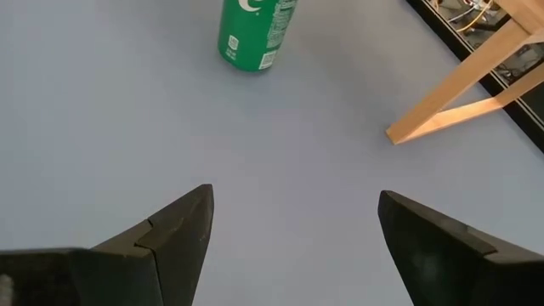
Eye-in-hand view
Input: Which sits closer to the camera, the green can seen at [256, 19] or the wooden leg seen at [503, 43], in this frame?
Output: wooden leg
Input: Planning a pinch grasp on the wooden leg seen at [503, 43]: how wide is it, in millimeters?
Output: 20
